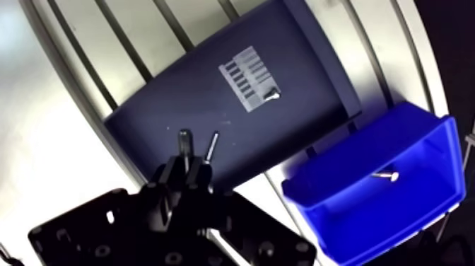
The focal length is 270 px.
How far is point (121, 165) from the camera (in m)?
0.273
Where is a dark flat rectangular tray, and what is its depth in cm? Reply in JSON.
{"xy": [304, 77], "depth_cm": 23.7}
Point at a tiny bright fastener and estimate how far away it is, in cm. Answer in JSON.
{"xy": [272, 95], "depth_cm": 23.7}
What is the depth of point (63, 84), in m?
0.238
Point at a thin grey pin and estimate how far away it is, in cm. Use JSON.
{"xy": [210, 146], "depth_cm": 26.1}
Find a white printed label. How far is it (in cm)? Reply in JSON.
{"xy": [247, 73], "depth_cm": 23.8}
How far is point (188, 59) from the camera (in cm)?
23.3
